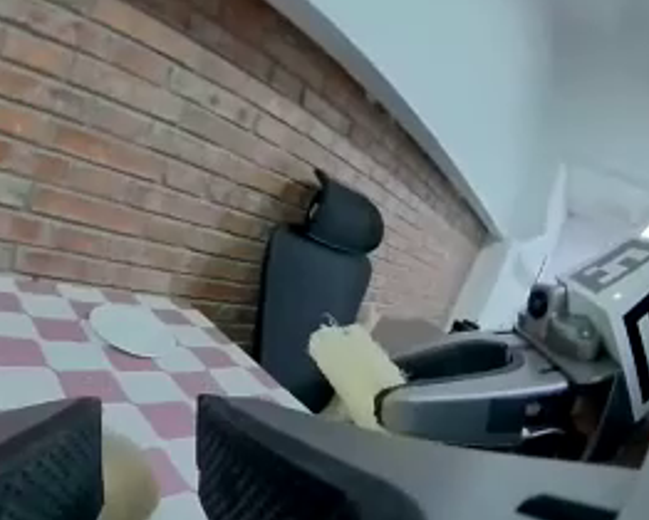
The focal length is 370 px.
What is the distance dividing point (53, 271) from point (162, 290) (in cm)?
27.6

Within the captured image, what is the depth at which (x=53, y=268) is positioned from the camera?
57.9 cm

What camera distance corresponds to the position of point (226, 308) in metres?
1.022

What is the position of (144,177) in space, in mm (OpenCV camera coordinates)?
(-342, -165, 670)

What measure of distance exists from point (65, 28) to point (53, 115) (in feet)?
0.503

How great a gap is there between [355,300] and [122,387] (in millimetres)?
884

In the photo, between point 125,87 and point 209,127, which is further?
point 209,127

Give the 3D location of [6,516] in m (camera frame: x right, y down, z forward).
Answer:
(-0.058, 0.057, 0.051)

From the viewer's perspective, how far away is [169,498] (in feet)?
1.090

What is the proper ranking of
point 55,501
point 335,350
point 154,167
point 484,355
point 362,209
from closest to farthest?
point 55,501 < point 335,350 < point 484,355 < point 154,167 < point 362,209

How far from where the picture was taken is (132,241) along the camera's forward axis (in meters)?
0.702

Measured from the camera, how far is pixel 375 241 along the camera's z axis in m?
1.208

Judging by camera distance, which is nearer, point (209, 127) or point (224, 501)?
point (224, 501)

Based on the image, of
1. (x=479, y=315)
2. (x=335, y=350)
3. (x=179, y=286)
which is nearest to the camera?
(x=335, y=350)

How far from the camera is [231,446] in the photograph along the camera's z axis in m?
0.088

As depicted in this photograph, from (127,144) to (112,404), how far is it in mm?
473

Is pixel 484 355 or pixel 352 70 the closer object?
pixel 484 355

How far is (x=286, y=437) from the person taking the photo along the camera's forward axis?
0.260 feet

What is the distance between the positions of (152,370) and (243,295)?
537mm

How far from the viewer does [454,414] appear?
20.4cm

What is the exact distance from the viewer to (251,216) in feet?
3.150

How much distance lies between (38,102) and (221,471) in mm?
636

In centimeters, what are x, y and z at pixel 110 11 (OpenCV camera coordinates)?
(-33.1, -43.8, 49.1)
